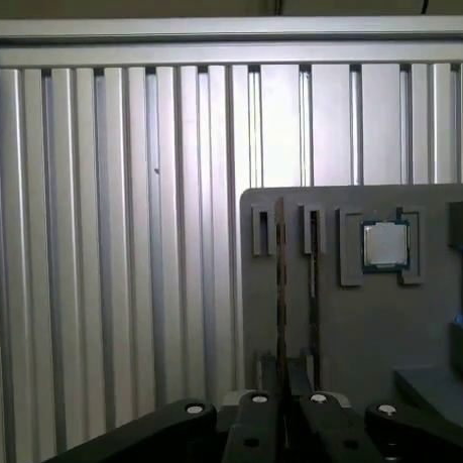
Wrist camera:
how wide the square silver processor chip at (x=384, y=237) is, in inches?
1.3 in.
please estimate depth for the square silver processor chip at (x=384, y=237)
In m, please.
0.291 m.
